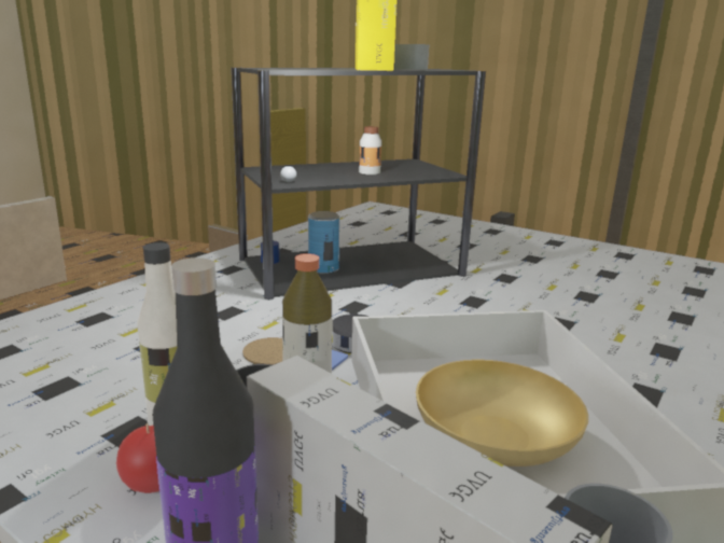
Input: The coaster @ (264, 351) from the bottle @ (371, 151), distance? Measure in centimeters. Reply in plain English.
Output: Close to 50.3 centimetres.
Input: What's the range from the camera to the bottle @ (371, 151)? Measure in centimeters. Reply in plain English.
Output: Around 121.3 centimetres.
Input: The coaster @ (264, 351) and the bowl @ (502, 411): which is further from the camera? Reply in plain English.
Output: My answer is the coaster.
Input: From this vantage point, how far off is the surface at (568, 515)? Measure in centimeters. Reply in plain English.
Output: 35.9 centimetres or so.
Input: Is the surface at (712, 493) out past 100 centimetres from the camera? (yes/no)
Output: no
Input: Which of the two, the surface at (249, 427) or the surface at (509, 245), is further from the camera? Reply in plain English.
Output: the surface at (509, 245)
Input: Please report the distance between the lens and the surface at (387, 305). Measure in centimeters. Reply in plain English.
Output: The surface at (387, 305) sits about 112.1 centimetres away.
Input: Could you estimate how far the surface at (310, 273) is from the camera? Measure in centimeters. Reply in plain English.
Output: Estimated at 75.1 centimetres.
